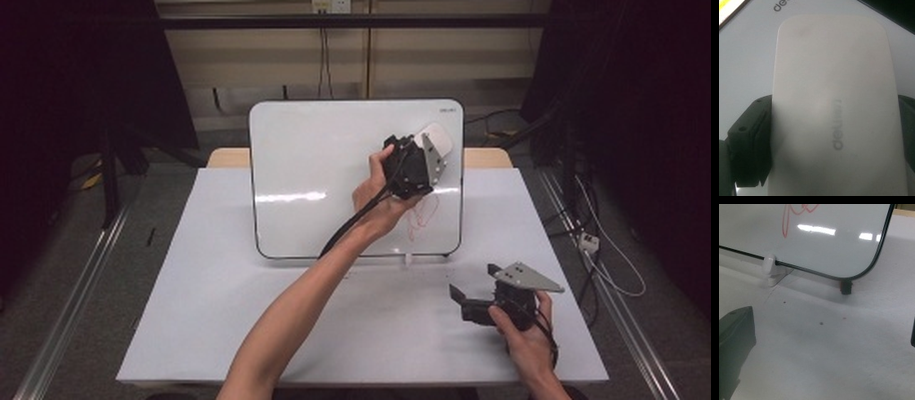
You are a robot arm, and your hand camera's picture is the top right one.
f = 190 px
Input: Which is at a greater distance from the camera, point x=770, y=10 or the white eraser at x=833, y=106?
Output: Point x=770, y=10
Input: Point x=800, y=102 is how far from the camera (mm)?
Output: About 90 millimetres
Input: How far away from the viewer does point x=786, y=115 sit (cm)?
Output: About 8.9 centimetres
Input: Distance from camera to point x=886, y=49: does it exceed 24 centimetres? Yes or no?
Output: No
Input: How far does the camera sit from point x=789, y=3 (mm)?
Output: About 137 millimetres
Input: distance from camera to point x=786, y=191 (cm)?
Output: About 8.1 centimetres
